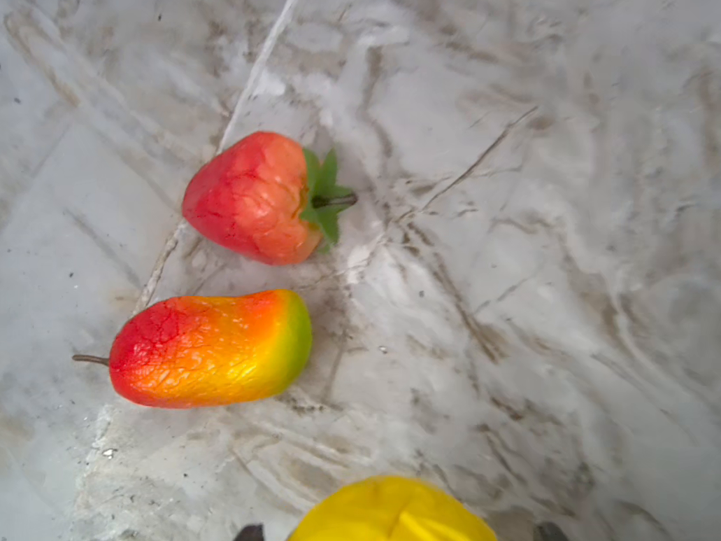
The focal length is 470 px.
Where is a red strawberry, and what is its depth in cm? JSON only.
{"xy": [263, 201], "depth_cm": 19.2}
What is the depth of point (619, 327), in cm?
23.2
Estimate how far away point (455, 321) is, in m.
0.23
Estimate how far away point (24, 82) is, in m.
0.26
